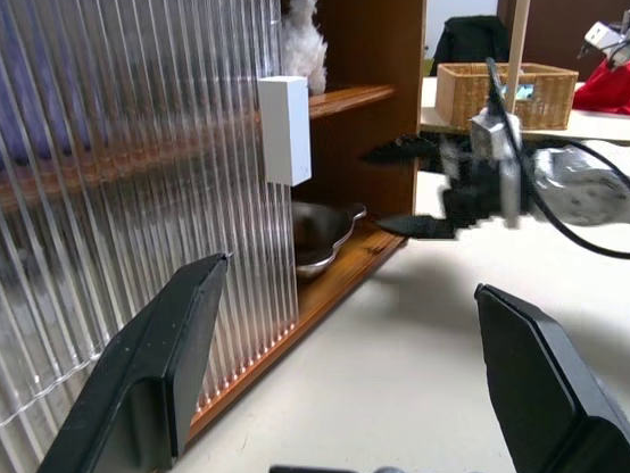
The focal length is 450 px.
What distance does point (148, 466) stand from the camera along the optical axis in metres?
0.074

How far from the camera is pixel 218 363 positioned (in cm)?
25.4

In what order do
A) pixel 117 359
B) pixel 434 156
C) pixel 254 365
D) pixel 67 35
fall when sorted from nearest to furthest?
pixel 117 359
pixel 67 35
pixel 254 365
pixel 434 156

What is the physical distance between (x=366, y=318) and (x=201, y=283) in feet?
0.926

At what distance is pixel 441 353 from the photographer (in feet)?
1.041

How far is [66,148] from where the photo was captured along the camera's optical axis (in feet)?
0.535

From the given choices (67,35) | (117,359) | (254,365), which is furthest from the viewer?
(254,365)

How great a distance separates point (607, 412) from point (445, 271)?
363 millimetres

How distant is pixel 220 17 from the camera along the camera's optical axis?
208 mm

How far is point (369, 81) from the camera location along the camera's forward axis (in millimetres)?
408

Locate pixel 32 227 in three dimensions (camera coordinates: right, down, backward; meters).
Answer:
(-0.099, -0.003, -0.158)

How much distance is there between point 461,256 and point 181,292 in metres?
0.398

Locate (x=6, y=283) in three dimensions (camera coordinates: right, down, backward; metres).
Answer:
(-0.106, 0.016, -0.155)

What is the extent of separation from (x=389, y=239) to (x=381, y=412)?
19.4cm

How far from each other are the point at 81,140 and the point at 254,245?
0.369 feet

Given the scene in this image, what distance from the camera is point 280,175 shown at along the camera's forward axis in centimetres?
24.8

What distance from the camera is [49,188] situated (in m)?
0.161

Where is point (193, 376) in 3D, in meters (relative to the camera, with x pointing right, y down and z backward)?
(-0.022, 0.025, -0.080)

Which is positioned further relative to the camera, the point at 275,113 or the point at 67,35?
the point at 275,113

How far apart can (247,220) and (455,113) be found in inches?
31.60

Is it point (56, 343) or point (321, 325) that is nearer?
point (56, 343)

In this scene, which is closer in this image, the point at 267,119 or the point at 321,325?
the point at 267,119

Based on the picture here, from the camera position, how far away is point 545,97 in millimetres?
861
